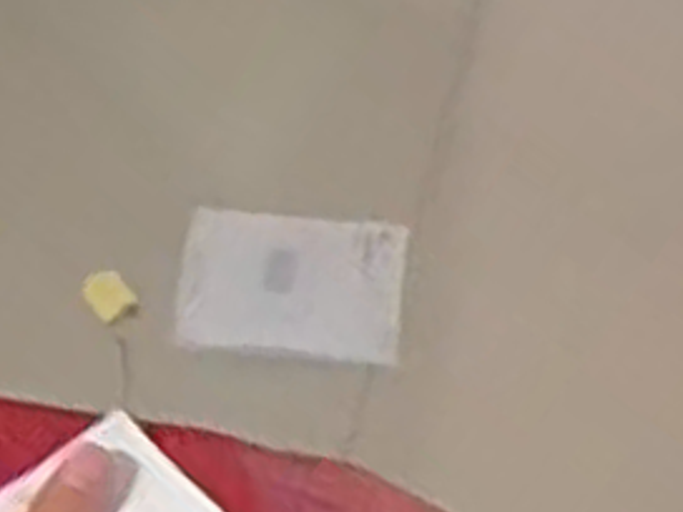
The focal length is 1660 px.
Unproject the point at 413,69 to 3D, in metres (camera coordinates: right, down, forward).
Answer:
(0.089, -0.229, 2.062)

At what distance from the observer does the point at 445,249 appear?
1703 millimetres

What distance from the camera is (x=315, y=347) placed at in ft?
5.196

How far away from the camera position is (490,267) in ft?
5.630

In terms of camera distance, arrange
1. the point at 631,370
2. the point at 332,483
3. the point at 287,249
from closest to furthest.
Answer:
1. the point at 332,483
2. the point at 287,249
3. the point at 631,370

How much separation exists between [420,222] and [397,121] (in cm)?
41.2

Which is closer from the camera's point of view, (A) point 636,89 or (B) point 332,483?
(B) point 332,483

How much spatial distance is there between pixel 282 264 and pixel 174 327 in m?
0.118

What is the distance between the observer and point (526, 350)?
1724mm

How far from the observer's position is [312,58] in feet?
6.787

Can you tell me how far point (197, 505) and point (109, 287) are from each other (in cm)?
116.4

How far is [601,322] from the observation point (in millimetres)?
1751

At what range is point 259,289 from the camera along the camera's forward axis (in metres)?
1.571

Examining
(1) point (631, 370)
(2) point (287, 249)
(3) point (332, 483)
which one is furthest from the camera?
(1) point (631, 370)

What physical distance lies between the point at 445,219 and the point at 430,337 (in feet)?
0.401

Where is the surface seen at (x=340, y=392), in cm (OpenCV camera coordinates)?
(-0.1, 13.4, 163.1)

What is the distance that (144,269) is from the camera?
2.108 meters

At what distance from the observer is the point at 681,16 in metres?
1.801

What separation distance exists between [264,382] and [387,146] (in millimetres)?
569

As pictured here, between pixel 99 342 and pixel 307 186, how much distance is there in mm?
591

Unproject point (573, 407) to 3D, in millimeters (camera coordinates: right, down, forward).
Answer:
(244, 159, 1730)

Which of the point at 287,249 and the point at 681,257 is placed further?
the point at 681,257
